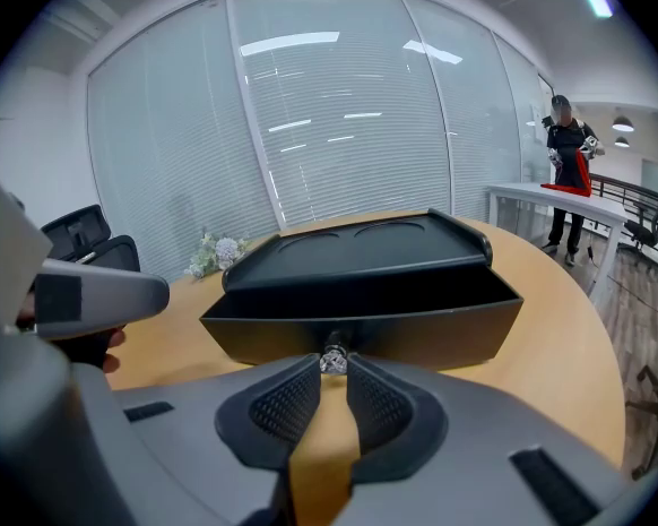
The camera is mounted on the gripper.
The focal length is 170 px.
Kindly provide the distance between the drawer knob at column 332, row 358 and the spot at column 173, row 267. roughly 43.5 in
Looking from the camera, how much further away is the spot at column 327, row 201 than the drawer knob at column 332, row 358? roughly 28.7 in
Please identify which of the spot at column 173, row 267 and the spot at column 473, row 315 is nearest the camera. the spot at column 473, row 315
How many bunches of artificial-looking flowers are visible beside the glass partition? There is one bunch of flowers.
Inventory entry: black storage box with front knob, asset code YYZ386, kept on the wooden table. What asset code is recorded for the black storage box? YYZ386
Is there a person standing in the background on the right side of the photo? Yes, a person is standing in the background on the right.
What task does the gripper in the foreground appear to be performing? Grasping the knob on a black box
